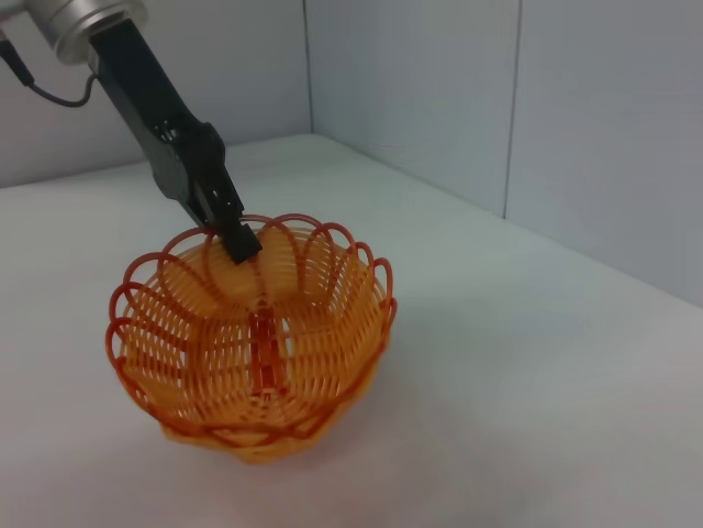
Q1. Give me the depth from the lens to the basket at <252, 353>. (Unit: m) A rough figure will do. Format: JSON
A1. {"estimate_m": 0.38}

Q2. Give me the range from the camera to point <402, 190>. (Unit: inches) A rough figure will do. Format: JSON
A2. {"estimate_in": 28}

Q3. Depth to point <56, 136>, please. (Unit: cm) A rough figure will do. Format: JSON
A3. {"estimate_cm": 76}

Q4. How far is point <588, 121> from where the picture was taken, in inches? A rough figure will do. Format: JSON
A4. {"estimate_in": 20}

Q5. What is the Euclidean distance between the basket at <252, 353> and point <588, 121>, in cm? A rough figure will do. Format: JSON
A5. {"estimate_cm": 31}

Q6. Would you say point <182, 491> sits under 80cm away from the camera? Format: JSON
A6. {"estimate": true}

